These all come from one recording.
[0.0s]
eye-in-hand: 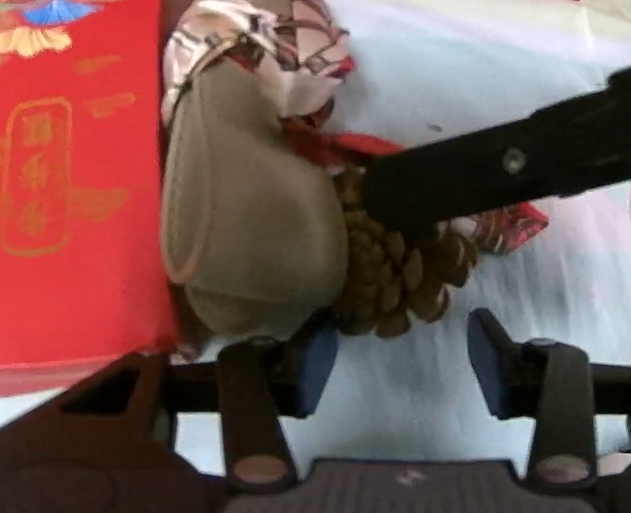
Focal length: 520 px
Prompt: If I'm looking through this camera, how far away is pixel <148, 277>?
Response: 12.3 centimeters

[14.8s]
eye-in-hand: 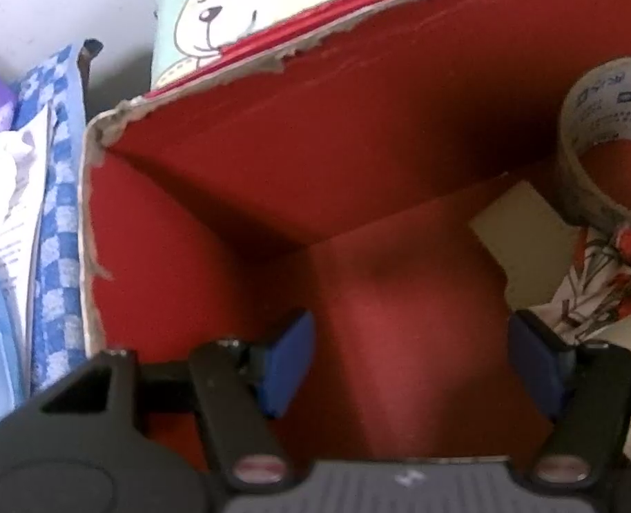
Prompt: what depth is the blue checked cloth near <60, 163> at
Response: 37.9 centimeters

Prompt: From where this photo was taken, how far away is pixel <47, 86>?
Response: 43.0 centimeters

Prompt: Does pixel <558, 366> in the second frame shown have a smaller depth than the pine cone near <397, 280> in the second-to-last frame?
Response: yes

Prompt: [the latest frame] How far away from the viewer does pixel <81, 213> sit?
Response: 13.4 centimeters

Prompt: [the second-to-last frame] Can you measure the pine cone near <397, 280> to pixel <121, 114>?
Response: 8.9 centimeters

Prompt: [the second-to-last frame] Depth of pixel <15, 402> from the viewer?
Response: 15.3 centimeters

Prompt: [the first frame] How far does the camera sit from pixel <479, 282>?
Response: 17.9 centimeters

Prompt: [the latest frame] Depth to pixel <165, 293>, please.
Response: 16.2 centimeters

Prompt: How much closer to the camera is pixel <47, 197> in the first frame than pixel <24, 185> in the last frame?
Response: 25.9 centimeters

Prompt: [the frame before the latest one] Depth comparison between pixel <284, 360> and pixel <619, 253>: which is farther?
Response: pixel <619, 253>

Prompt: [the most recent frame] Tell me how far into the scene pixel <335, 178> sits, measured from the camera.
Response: 20.8 centimeters

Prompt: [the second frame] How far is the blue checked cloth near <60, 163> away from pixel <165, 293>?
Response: 28.3 centimeters

